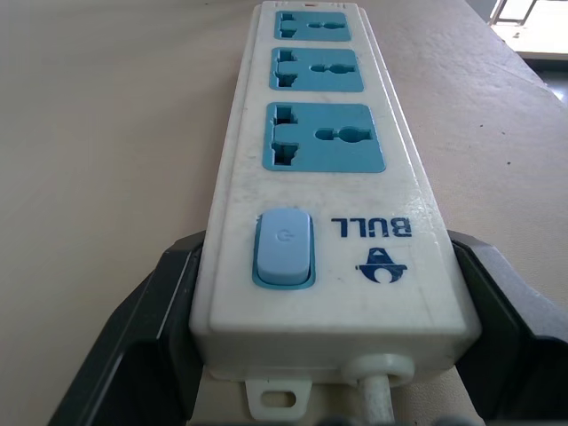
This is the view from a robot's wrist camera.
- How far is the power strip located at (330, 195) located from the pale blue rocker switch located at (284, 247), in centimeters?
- 2.1cm
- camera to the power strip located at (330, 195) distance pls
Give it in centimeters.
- 8.7cm
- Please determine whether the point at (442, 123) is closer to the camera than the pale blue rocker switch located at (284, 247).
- no
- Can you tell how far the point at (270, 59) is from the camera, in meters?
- 0.139m
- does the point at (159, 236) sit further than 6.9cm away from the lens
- yes
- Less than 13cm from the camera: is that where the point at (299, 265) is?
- yes
